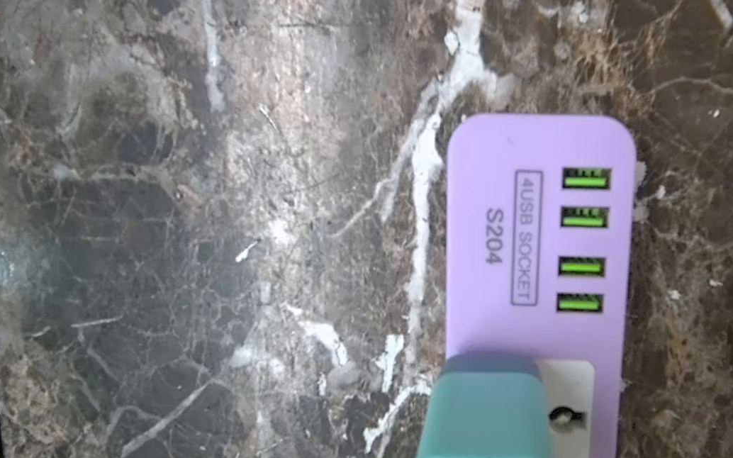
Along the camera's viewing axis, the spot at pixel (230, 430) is 19 cm out.
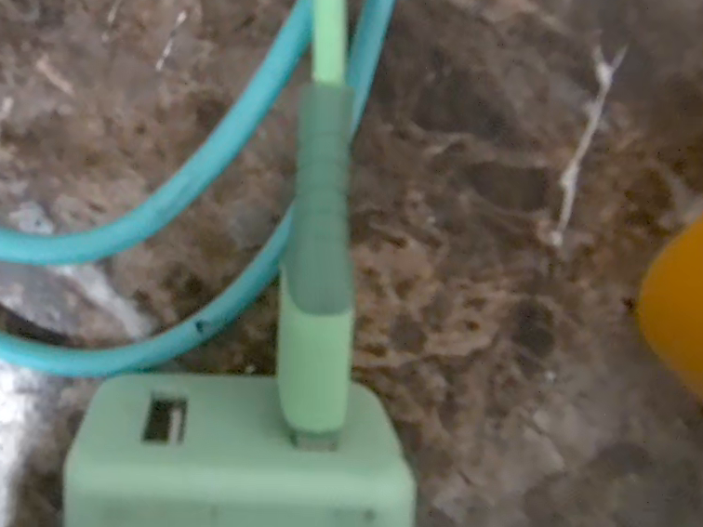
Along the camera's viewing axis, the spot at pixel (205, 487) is 7 cm out.
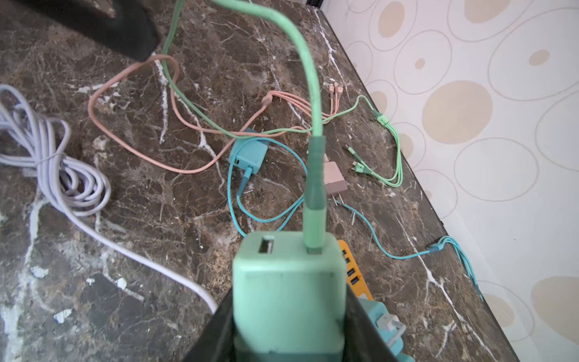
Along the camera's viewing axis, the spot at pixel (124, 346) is 17 cm out.
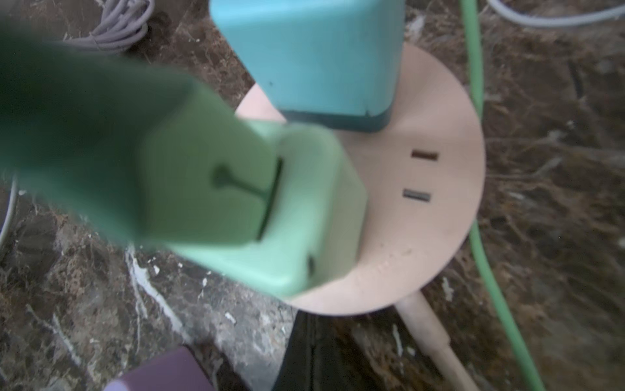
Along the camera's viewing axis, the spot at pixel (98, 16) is 23 cm out.
